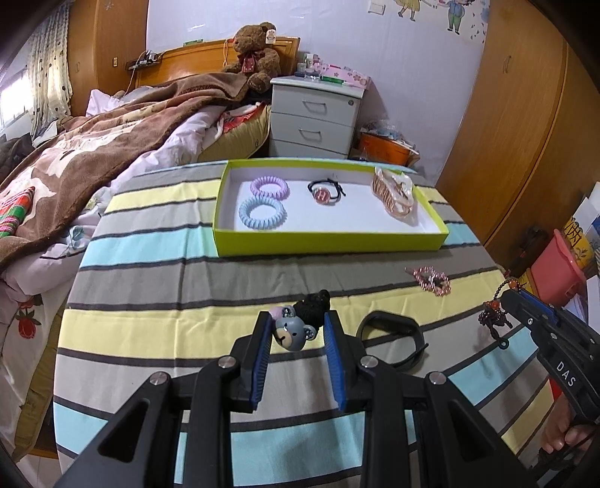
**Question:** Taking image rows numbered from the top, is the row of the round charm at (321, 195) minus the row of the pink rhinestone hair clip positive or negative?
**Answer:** negative

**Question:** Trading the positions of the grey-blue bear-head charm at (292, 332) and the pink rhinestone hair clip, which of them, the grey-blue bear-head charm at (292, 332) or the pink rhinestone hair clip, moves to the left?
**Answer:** the pink rhinestone hair clip

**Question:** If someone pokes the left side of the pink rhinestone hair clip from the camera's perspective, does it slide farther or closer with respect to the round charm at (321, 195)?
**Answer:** farther

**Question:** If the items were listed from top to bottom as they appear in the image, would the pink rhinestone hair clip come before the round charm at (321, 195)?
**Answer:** no

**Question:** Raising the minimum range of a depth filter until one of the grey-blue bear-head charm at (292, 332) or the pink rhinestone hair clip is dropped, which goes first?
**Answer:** the grey-blue bear-head charm

